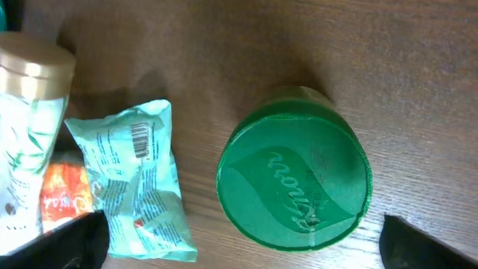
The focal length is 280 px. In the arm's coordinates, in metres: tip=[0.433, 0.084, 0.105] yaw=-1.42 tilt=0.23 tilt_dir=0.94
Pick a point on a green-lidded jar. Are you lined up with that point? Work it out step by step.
Green-lidded jar: at (295, 175)
Going straight down, the gripper lands at: (247, 191)
Gap right in the picture ~ 0.020 m
Gap up in the picture ~ 0.009 m
Picture right, in the arm's axes = (cos(yaw), sin(yaw)) = (cos(-1.42), sin(-1.42)) = (0.150, -0.989)
Picture up, in the arm's axes = (-sin(yaw), cos(yaw)) = (0.989, 0.150)
Move = gap right * picture right + gap up * picture up = 0.020 * (0.150, -0.989) + 0.009 * (0.989, 0.150) = (0.012, -0.018) m
Target = tip + move = (0.433, 0.084) + (0.012, -0.018) = (0.445, 0.066) m
Distance to move = sqrt(0.012**2 + (-0.018)**2) = 0.022 m
Lined up (within 0.02 m)? 0.022 >= 0.02, so no
